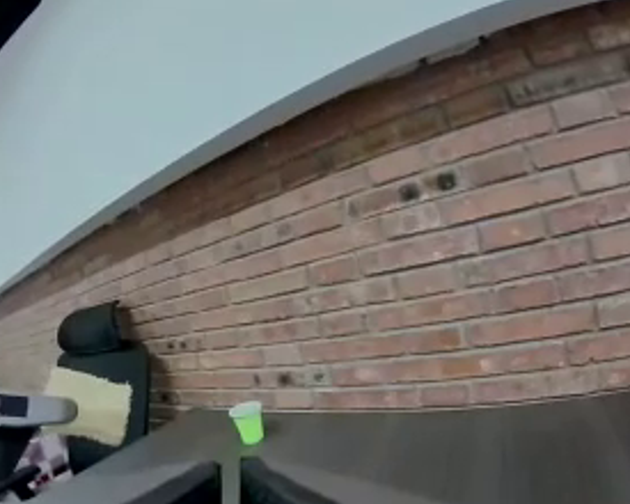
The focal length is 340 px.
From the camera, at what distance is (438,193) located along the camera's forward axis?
0.699 meters

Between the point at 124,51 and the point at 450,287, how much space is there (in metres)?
1.048

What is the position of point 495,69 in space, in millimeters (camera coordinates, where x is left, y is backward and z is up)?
(-359, -639, 350)

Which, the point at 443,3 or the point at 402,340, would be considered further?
the point at 402,340

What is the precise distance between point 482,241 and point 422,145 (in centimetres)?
21.8

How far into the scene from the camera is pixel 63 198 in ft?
3.383

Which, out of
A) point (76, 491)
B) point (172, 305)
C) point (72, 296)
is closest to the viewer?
point (76, 491)

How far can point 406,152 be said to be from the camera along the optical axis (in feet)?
2.360

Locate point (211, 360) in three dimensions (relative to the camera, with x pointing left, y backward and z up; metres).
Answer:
(0.297, -0.960, -0.323)

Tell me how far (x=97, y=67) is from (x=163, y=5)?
322 millimetres

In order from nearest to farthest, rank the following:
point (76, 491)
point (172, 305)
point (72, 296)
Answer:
1. point (76, 491)
2. point (172, 305)
3. point (72, 296)

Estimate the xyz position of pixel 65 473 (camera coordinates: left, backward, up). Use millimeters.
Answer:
(955, -972, -882)

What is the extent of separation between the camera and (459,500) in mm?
419

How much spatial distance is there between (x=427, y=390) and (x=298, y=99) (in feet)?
2.147

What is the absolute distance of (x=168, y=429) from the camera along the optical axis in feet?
2.778

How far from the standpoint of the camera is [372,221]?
755 mm

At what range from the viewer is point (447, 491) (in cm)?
44.5

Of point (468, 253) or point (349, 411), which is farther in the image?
point (349, 411)

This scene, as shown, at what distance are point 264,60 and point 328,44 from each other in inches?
5.46

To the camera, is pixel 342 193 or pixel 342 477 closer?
pixel 342 477

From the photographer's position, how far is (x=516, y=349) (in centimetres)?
64.5

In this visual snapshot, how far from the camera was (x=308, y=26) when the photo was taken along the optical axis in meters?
0.635

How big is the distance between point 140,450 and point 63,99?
4.007 ft
